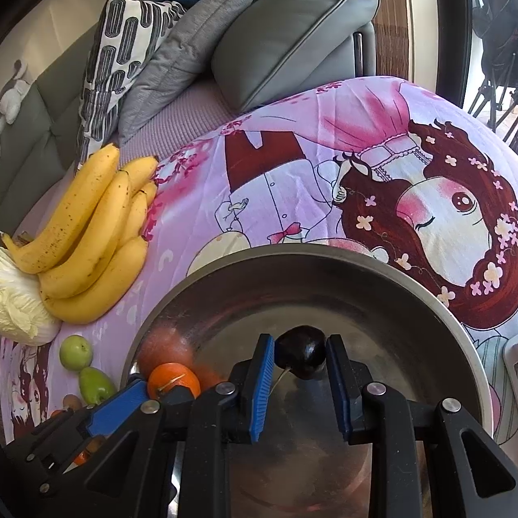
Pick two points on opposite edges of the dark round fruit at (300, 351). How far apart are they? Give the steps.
Real span ≈ 2.9 cm
Opposite edges: (300, 325), (300, 378)
Span in the image = 378 - 325 = 53 px
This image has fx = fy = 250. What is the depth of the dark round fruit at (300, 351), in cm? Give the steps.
Distance from the camera = focal length · real span / span in the image = 250 · 2.9 / 53 = 13.7 cm
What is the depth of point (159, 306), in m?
0.154
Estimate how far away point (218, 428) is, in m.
0.061
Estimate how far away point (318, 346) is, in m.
0.127
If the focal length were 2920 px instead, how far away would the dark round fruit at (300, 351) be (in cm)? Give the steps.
Distance from the camera = focal length · real span / span in the image = 2920 · 2.9 / 53 = 159.8 cm
